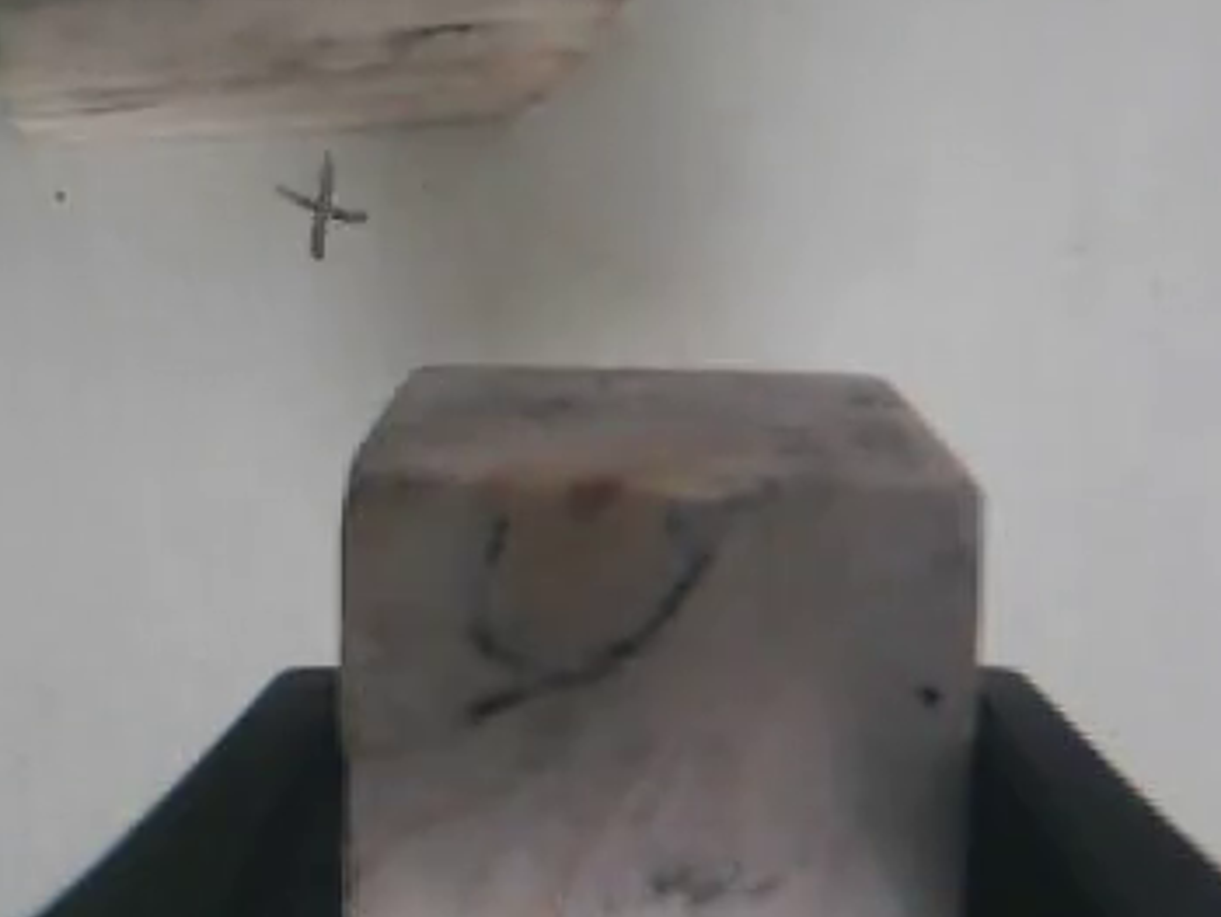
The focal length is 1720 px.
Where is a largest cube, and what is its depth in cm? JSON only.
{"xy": [664, 611], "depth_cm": 9.8}
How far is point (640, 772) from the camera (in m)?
0.099
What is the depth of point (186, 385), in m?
0.164
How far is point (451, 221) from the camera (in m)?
0.171
